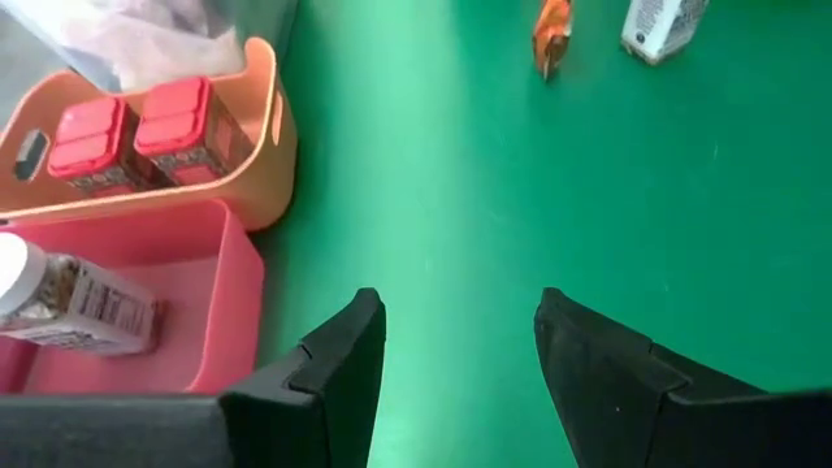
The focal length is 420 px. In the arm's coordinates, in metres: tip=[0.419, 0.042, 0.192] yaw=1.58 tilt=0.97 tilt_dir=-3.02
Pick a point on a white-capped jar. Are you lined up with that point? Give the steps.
White-capped jar: pixel (65, 302)
Where the gripper would land if it went straight down: (486, 432)
Offset right in the picture: about -0.221 m
Offset up in the picture: about 0.056 m
Picture right, in the arm's axes = (cos(yaw), sin(yaw)) = (cos(1.58), sin(1.58)) = (-0.009, 1.000)
Picture up, in the arm's axes = (-sin(yaw), cos(yaw)) = (-1.000, -0.009)
Move = offset right * picture right + offset up * picture up = -0.221 * (-0.009, 1.000) + 0.056 * (-1.000, -0.009) = (-0.054, -0.222) m
Target = tip + move = (0.419, 0.042) + (-0.054, -0.222) = (0.365, -0.180) m
Distance to move = sqrt((-0.054)^2 + (-0.222)^2) = 0.228 m
Lined up (within 0.02 m)? 0.228 >= 0.02, so no
